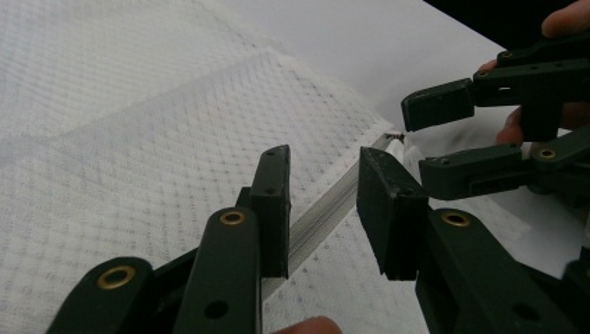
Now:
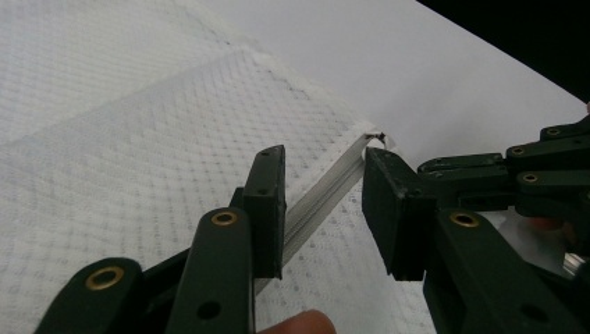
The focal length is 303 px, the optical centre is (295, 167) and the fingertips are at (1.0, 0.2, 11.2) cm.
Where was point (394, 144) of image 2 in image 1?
[412, 143]
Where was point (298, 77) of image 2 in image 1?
[321, 76]
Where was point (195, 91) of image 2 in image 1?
[215, 94]
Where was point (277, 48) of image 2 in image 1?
[299, 48]
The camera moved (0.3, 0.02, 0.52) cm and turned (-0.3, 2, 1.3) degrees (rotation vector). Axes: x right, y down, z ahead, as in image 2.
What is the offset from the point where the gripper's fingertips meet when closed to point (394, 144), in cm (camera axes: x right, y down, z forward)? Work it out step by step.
Match in image 1: (412, 143)
Lens distortion: small
With the camera's turn undone = (412, 143) rotated by (0.3, -2, -1.3) degrees = (399, 139)
Disparity in x = 399 - 394 = 5 px, too small to triangulate
Depth ≈ 19.4 cm
Right of the camera = (x - centre x) × depth / focal length = (394 - 295) × 19.4 / 303 = 6.3 cm
Down from the camera = (y - centre y) × depth / focal length = (144 - 167) × 19.4 / 303 = -1.5 cm
From the fingertips = (right, down, depth) - fingertips = (6.3, -1.5, 19.4) - (1.0, 0.2, 11.2) = (5.3, -1.7, 8.2) cm
Between the fingers? no
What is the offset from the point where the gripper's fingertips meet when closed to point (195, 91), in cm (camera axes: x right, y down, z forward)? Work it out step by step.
Match in image 1: (215, 94)
Lens distortion: small
With the camera's turn undone = (215, 94) rotated by (0.3, -2, -1.3) degrees = (202, 94)
Disparity in x = 202 - 195 = 7 px, too small to triangulate
Depth ≈ 17.8 cm
Right of the camera = (x - centre x) × depth / focal length = (195 - 295) × 17.8 / 303 = -5.9 cm
Down from the camera = (y - centre y) × depth / focal length = (91 - 167) × 17.8 / 303 = -4.5 cm
From the fingertips = (right, down, depth) - fingertips = (-5.9, -4.5, 17.8) - (1.0, 0.2, 11.2) = (-6.9, -4.7, 6.6) cm
Between the fingers? no
